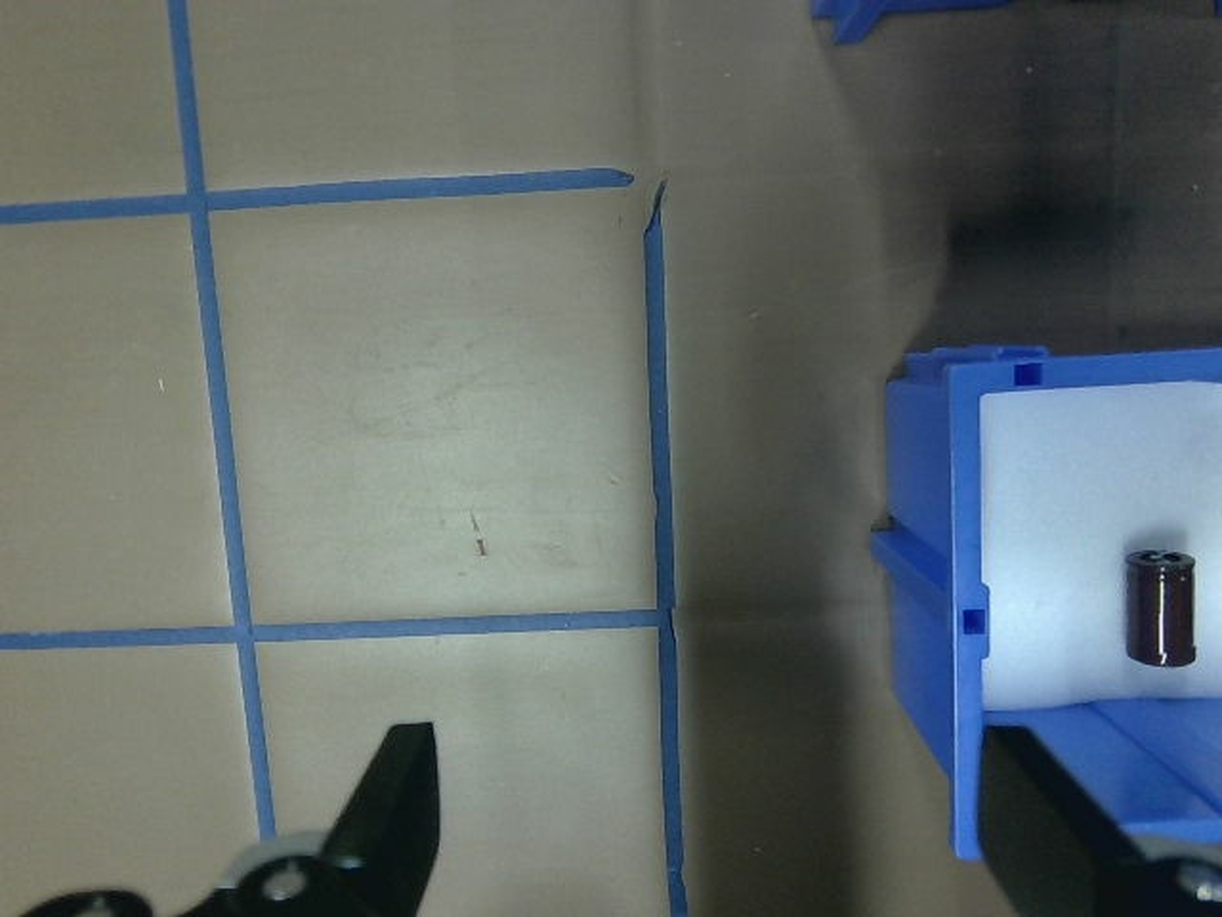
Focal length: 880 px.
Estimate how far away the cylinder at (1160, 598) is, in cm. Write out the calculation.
True span: about 5.6 cm
Edges: (1160, 551), (1160, 665)
Span in the image = 665 - 551 = 114 px
Distance = focal length * true span / span in the image = 880 * 5.6 / 114 = 43.2 cm
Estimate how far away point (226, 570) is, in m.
0.497
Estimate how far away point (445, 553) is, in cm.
49.1
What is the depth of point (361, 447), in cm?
48.4
